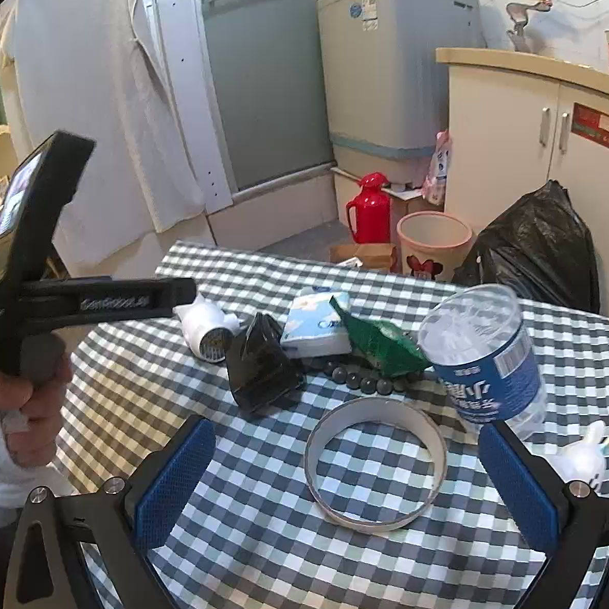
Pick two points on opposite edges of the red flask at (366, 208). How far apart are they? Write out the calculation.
Actual size: about 14.7 cm
Edges: (345, 208), (390, 208)
Size in the image = 390 - 345 = 45 px
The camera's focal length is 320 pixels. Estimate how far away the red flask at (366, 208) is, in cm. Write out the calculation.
Distance from the camera = focal length * actual size / size in the image = 320 * 14.7 / 45 = 104.5 cm
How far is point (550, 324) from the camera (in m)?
0.254
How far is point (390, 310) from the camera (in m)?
0.291
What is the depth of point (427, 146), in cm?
90.3
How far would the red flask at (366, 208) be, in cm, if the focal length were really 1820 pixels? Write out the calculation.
Distance from the camera = focal length * actual size / size in the image = 1820 * 14.7 / 45 = 594.5 cm
